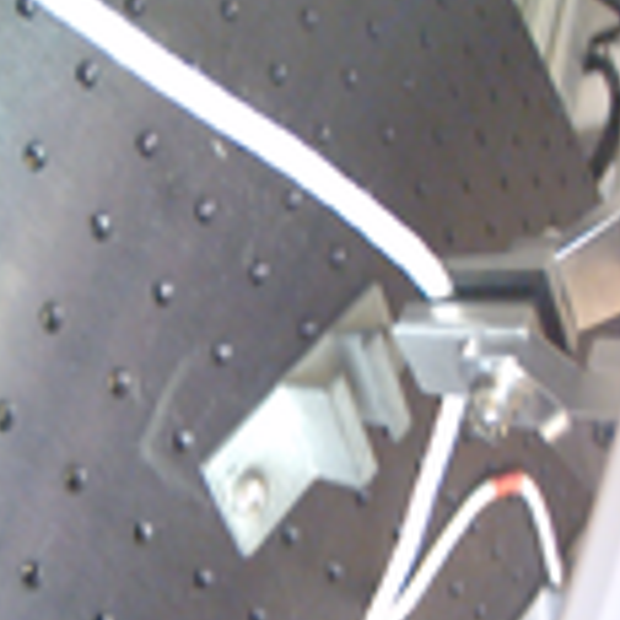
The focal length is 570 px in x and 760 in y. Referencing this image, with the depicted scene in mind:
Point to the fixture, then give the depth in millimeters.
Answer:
(315,439), 192 millimeters

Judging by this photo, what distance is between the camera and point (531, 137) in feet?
1.01

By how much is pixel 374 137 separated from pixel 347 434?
9.9 centimetres

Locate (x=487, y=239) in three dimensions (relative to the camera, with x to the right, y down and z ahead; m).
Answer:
(0.089, -0.026, 0.276)

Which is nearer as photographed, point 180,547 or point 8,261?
point 8,261

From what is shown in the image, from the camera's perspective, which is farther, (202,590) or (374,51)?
(374,51)

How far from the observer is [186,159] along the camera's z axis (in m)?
0.18

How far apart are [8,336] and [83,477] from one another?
37 millimetres

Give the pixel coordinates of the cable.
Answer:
[239,137]

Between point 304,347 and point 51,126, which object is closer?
point 51,126

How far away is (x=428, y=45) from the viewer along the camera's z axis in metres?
0.26

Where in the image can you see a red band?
[509, 482]

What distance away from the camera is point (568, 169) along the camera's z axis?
1.105 ft

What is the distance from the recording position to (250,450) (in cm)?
18.6

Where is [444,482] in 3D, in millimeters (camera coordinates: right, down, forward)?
(61, 58, 251)

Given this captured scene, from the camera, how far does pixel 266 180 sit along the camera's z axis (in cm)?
19.8

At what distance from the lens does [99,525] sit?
157 millimetres

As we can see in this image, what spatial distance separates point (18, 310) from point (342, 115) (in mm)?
132

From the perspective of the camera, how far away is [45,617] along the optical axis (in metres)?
0.14

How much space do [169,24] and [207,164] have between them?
37 mm
